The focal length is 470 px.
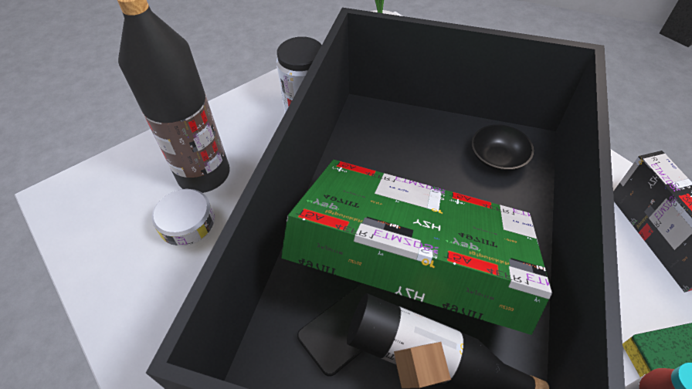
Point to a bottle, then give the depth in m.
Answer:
(171, 97), 0.592 m

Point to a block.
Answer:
(422, 365)

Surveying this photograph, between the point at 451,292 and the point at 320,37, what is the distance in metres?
2.291

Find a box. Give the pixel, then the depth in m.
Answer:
(421, 245), 0.510 m

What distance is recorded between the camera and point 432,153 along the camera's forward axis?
30.76 inches

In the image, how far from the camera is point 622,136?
206.8 centimetres

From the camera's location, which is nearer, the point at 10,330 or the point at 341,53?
the point at 341,53

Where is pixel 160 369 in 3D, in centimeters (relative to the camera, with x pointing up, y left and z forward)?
(-15.4, 16.4, 41.1)

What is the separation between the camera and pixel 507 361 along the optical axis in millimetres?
573

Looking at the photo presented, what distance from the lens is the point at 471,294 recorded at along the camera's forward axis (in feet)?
1.629

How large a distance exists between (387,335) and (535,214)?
342mm

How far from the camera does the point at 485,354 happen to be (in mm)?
512

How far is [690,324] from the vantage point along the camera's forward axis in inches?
22.29

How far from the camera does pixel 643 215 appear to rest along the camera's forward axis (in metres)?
0.665

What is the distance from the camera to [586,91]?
2.196 feet

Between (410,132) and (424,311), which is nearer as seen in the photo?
(424,311)

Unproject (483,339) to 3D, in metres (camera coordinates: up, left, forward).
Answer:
(-0.184, -0.175, 0.590)

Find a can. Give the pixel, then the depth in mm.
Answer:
(183, 217), 674 mm

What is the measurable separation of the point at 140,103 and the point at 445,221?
0.420 meters

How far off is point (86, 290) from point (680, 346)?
0.764m

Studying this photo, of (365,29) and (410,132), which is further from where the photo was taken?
(410,132)
